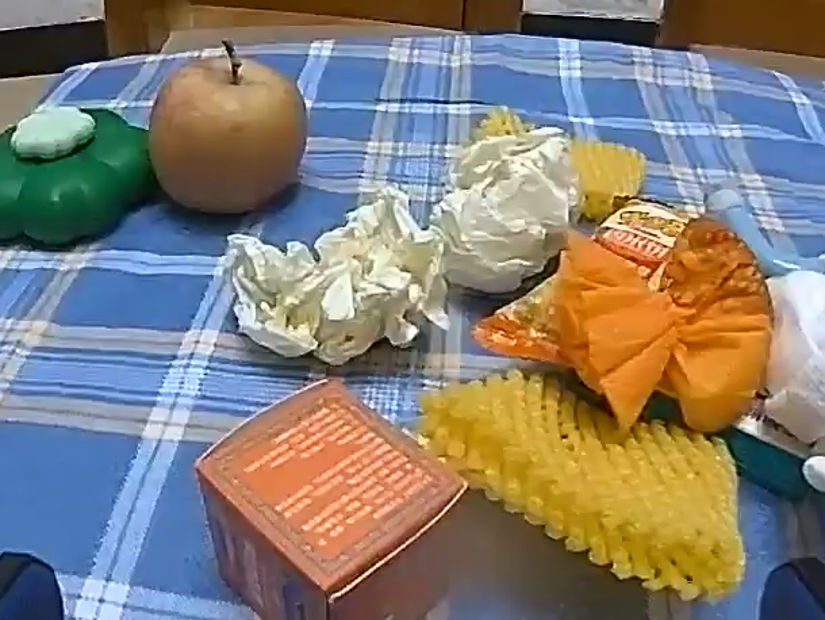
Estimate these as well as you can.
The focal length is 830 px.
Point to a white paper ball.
x=503, y=218
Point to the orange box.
x=327, y=523
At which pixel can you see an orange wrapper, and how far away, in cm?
x=645, y=320, 22.6 cm
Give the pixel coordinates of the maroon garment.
I can't find the maroon garment in this picture.
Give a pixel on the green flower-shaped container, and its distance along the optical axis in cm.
x=57, y=178, 32.2 cm
